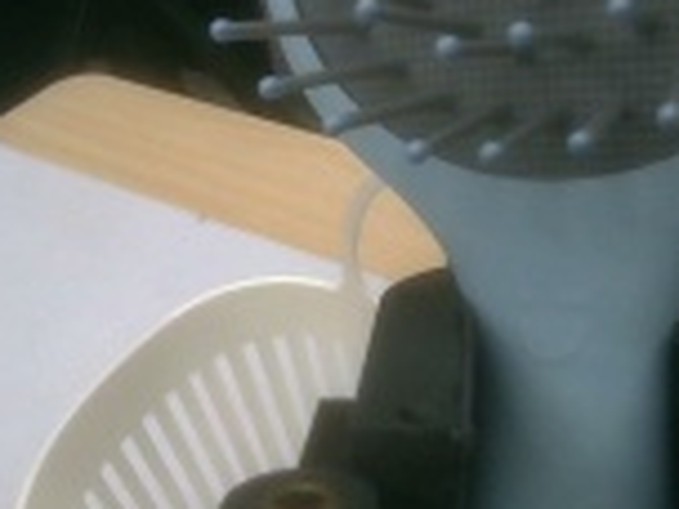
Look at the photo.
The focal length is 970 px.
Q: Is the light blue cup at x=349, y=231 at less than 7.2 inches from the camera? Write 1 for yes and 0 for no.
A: not found
Q: Give the pixel coordinates of the basket.
A: x=180, y=462
Q: Work out how far the point at x=319, y=488 is from the camera's viewpoint. I need it in inches. Number only.
A: 2.9
